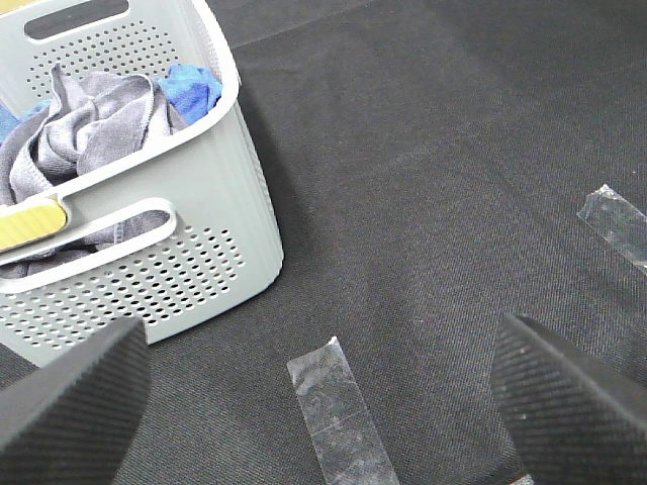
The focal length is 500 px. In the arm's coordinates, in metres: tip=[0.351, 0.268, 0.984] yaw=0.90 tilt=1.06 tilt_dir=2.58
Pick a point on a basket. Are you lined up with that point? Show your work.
Basket: at (180, 273)
Where the gripper would land, going straight down: below the image
Gap right in the image ≈ -0.133 m
Gap up in the image ≈ 0.152 m
Image right, in the arm's axes = (cos(yaw), sin(yaw)) = (cos(0.90), sin(0.90)) = (0.622, 0.783)
Image up, in the arm's axes = (-sin(yaw), cos(yaw)) = (-0.783, 0.622)
Move = gap right × image right + gap up × image up = -0.133 × (0.622, 0.783) + 0.152 × (-0.783, 0.622) = (-0.202, -0.010) m
Target = tip + move = (0.351, 0.268) + (-0.202, -0.010) = (0.149, 0.258) m
Distance to move = √((-0.202)² + (-0.010)²) = 0.202 m
Lined up (within 0.02 m)? 0.202 ≥ 0.02, so no
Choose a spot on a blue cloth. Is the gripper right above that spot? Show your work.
Blue cloth: at (192, 88)
Where the gripper would land, going straight down: below the image
Gap right in the image ≈ -0.162 m
Gap up in the image ≈ 0.380 m
Image right, in the arm's axes = (cos(yaw), sin(yaw)) = (cos(0.90), sin(0.90)) = (0.622, 0.783)
Image up, in the arm's axes = (-sin(yaw), cos(yaw)) = (-0.783, 0.622)
Move = gap right × image right + gap up × image up = -0.162 × (0.622, 0.783) + 0.380 × (-0.783, 0.622) = (-0.398, 0.110) m
Target = tip + move = (0.351, 0.268) + (-0.398, 0.110) = (-0.047, 0.378) m
Distance to move = √((-0.398)² + 0.110²) = 0.413 m
Lined up (within 0.02 m)? 0.413 ≥ 0.02, so no
